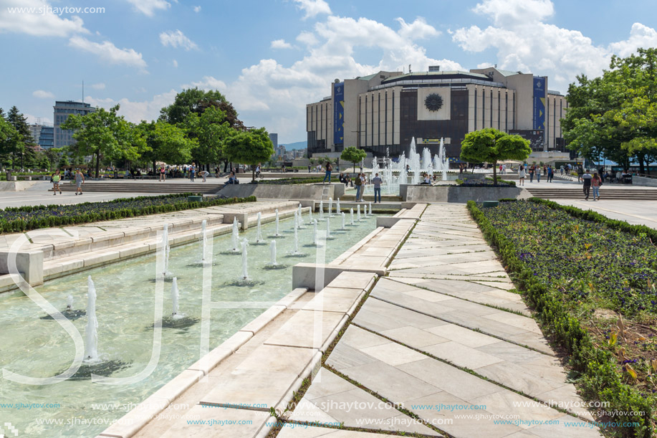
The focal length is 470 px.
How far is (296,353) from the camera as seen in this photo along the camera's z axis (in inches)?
153

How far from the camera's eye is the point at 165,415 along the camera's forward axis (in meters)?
3.04

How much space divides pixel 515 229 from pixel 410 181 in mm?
31812

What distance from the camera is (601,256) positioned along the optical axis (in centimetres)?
713

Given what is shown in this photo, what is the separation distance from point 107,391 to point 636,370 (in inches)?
168

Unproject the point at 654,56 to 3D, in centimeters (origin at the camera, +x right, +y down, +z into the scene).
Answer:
(2722, -1352, 3884)

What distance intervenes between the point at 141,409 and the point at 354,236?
35.3 ft

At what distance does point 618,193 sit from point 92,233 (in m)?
28.3

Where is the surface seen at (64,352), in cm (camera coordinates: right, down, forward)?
(-283, 143, 499)

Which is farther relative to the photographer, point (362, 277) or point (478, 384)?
point (362, 277)

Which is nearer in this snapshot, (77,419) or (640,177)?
(77,419)

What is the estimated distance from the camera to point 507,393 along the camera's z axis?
3.34 m

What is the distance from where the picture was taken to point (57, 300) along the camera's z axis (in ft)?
22.6

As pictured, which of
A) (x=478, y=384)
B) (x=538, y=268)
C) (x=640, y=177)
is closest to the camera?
(x=478, y=384)

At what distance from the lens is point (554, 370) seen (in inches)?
146

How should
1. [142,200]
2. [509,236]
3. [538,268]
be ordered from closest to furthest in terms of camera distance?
[538,268] → [509,236] → [142,200]

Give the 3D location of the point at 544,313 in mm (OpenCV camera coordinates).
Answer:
(2184, 958, 4711)

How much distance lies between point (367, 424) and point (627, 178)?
4278 cm

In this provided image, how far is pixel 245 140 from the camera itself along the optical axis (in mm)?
28000

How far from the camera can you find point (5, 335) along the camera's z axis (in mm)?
5445

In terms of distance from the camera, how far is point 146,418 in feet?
9.71

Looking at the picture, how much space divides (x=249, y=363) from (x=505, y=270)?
199 inches

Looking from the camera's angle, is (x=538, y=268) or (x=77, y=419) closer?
(x=77, y=419)
